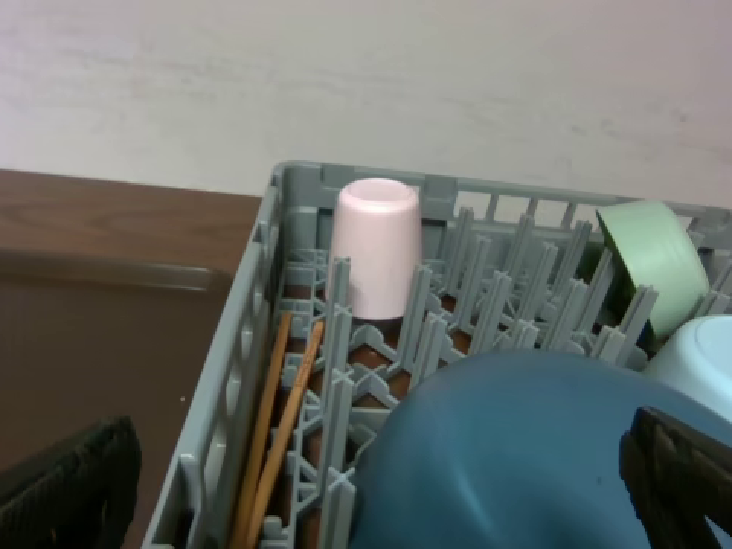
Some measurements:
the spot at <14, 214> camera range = 50 centimeters
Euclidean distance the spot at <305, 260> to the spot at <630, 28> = 43 centimeters
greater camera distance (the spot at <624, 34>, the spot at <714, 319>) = the spot at <624, 34>
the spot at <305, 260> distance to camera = 46 centimeters
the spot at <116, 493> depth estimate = 9 centimeters
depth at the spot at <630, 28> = 53 centimeters
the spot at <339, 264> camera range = 32 centimeters
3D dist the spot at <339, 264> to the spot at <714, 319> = 24 centimeters
